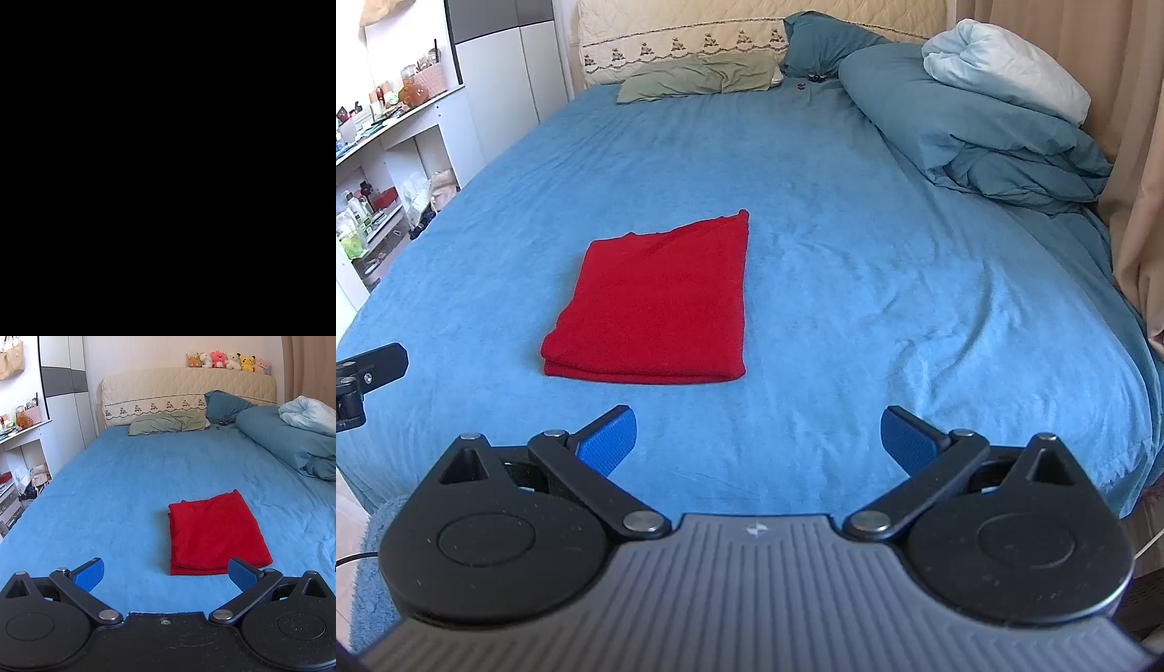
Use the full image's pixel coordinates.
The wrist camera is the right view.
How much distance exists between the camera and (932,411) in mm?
379

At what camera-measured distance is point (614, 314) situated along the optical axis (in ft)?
1.505

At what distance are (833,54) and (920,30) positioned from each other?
0.541 meters

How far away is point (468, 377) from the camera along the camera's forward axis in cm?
41.9

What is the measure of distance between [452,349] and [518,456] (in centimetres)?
54.7

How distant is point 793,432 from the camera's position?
14.72 inches

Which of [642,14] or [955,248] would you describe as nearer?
[955,248]

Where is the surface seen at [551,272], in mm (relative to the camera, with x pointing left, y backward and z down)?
(339, -576, -93)

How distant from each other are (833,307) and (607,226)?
447 millimetres

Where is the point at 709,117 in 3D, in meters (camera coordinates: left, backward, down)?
(0.151, -1.144, -0.707)

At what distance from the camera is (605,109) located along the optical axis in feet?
4.406

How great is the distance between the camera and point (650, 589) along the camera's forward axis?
4.4 centimetres

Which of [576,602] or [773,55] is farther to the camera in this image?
[773,55]

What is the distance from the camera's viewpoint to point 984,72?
0.609 metres

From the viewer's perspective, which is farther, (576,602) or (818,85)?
(818,85)

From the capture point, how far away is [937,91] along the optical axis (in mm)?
692

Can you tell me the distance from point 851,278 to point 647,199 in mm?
446
